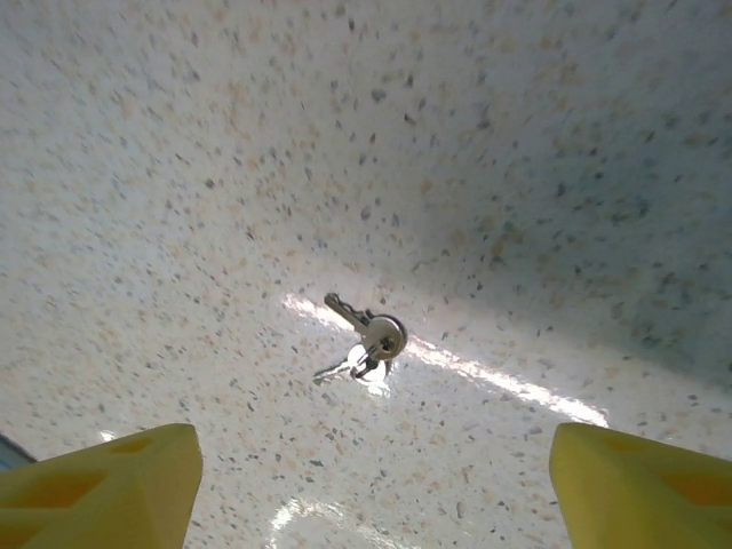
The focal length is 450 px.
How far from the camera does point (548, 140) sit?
0.11 metres

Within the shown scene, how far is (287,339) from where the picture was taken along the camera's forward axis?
16.1 centimetres

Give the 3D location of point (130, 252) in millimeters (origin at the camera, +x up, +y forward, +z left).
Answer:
(11, 187, 99)

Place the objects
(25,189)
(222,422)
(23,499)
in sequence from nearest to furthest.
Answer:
1. (23,499)
2. (222,422)
3. (25,189)

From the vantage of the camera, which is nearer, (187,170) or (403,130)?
(403,130)

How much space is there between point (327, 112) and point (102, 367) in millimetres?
166

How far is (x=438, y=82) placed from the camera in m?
0.12

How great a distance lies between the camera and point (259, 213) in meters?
0.15

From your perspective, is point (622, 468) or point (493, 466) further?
point (493, 466)

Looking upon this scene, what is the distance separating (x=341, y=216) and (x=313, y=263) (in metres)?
0.02

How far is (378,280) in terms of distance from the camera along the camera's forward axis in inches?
5.53

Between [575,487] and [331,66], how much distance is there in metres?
0.12

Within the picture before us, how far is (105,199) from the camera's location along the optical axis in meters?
0.19

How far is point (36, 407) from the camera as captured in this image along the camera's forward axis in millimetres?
247

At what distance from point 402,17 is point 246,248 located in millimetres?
89

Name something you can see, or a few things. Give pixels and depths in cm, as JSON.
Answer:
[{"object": "speckled table", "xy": [172, 172], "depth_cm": 16.7}, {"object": "key", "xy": [368, 340], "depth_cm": 14.5}]

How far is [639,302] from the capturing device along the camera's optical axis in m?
0.11

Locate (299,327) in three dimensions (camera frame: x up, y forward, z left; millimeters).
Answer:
(-17, 157, 24)
